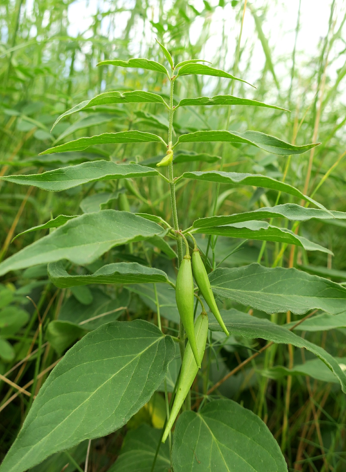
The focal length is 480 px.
Give me the range from the camera to the seed pod at pixel 188,370.
[A] 19.9 cm [B] 29.1 cm
=> A
The lance-shaped leaf at pixel 270,213 is how far from the camera?
[A] 9.5 cm [B] 18.7 cm
=> B
How far into the scene is the upright stem at pixel 175,206, counting from the camera?
[A] 21.1 cm [B] 39.4 cm
=> A
What is the depth value of point 150,362?
[A] 20.7 cm [B] 38.0 cm
=> A
distance the lance-shaped leaf at pixel 270,213 and the seed pod at pixel 188,370
[A] 4.2 cm [B] 7.3 cm
=> B
If you stretched a string from the upright stem at pixel 175,206 straight to point 108,334, how long would it be?
[A] 1.7 cm [B] 0.9 cm [C] 6.4 cm [D] 3.3 cm
=> C
depth of point 268,280
[A] 62.6 cm [B] 37.1 cm [C] 22.0 cm
=> C
need distance point 130,404 to point 150,362
Answer in cm.
=> 2.2 cm
